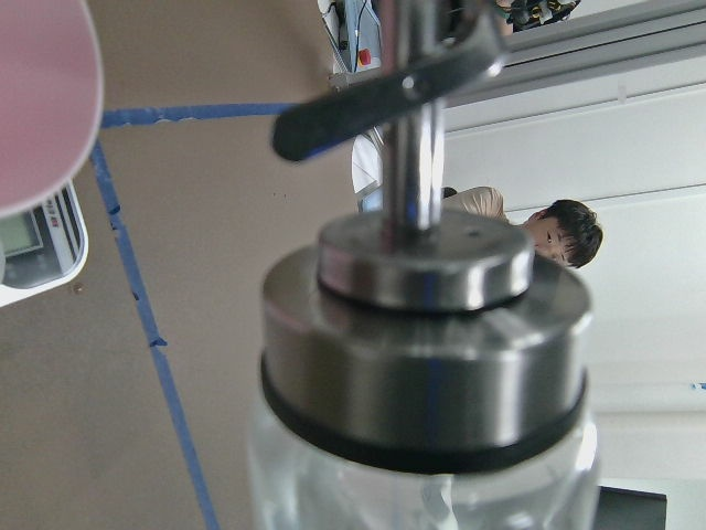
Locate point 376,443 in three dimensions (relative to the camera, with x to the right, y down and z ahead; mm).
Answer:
(6, 50, 141)

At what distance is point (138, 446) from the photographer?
0.907 feet

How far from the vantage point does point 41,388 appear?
0.227 metres

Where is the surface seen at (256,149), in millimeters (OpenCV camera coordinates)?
(-83, -96, 430)

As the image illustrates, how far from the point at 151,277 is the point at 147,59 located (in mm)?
137

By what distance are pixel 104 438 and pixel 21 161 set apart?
0.627ft

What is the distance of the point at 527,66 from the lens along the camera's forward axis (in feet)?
1.737

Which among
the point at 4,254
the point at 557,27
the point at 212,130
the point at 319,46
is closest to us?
the point at 4,254

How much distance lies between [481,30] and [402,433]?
107mm

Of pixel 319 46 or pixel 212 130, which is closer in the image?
pixel 212 130

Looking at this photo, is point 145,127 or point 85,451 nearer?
point 85,451

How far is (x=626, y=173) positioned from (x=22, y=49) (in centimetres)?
252.2

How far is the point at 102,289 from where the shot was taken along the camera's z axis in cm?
26.5

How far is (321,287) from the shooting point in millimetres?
171

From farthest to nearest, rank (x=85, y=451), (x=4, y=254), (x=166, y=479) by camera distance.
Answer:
1. (x=166, y=479)
2. (x=85, y=451)
3. (x=4, y=254)

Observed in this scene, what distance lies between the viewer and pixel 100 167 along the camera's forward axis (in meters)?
0.274

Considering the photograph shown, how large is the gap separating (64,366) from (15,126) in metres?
0.159

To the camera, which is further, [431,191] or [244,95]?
[244,95]

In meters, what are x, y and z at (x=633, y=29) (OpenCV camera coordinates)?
(0.271, -0.227, 0.493)

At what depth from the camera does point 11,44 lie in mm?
118

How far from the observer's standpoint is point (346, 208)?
0.623 m

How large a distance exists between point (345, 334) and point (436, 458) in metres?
0.041

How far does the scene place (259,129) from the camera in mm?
440
